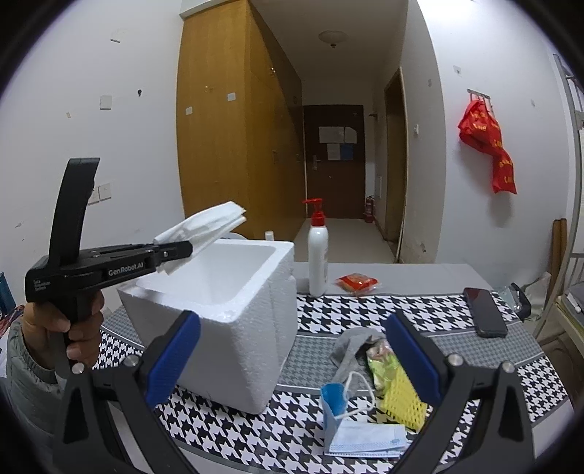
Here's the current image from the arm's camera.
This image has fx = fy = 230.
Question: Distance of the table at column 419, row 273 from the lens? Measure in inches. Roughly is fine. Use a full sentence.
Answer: The z-distance from the camera to the table at column 419, row 273 is 20 inches.

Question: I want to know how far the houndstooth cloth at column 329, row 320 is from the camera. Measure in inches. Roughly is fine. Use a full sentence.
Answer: From the viewpoint of this photo, the houndstooth cloth at column 329, row 320 is 15 inches away.

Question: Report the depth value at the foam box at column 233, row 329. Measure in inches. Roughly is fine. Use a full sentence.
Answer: The foam box at column 233, row 329 appears at a camera distance of 6 inches.

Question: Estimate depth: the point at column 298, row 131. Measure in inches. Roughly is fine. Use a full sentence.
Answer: The z-distance from the camera to the point at column 298, row 131 is 122 inches.

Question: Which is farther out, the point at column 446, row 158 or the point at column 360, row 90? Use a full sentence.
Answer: Between the point at column 446, row 158 and the point at column 360, row 90, the greater distance from the camera belongs to the point at column 360, row 90.

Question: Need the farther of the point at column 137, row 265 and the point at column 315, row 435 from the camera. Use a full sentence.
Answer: Between the point at column 137, row 265 and the point at column 315, row 435, the object deeper in the scene is the point at column 315, row 435.

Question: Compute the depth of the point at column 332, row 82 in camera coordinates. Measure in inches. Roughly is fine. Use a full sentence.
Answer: The camera's distance to the point at column 332, row 82 comes out to 122 inches.

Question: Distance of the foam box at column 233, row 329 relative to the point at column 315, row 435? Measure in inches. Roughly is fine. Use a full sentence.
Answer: The estimated distance from the foam box at column 233, row 329 to the point at column 315, row 435 is 7 inches.

